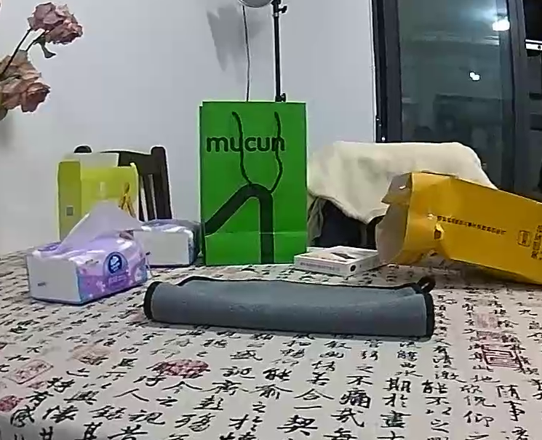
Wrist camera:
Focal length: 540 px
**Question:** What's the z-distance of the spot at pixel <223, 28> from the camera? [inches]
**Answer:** about 86 inches

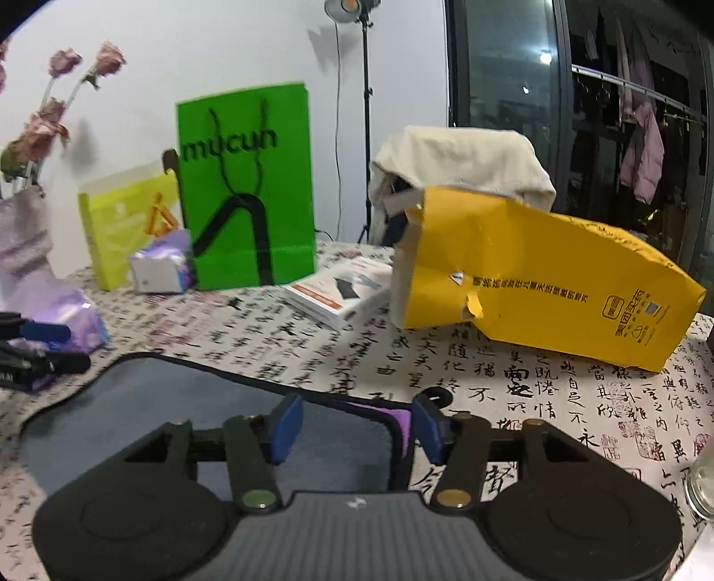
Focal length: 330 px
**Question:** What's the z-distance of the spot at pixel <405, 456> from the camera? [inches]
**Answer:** about 8 inches

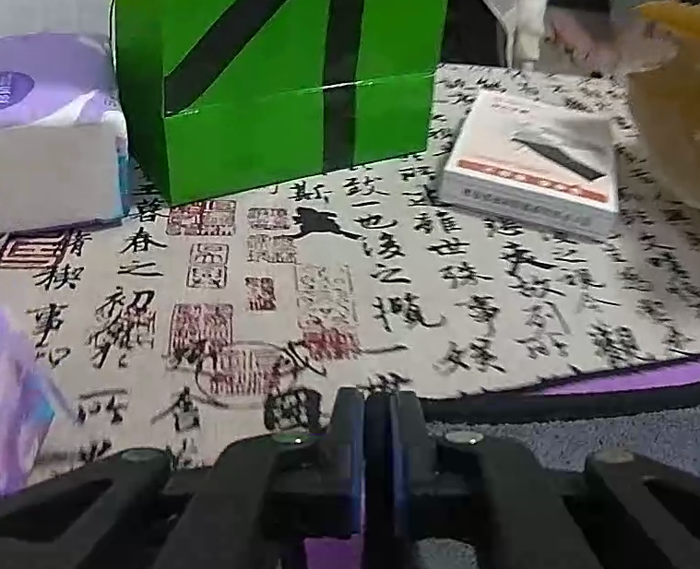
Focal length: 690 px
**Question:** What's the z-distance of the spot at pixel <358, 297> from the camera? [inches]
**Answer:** about 12 inches

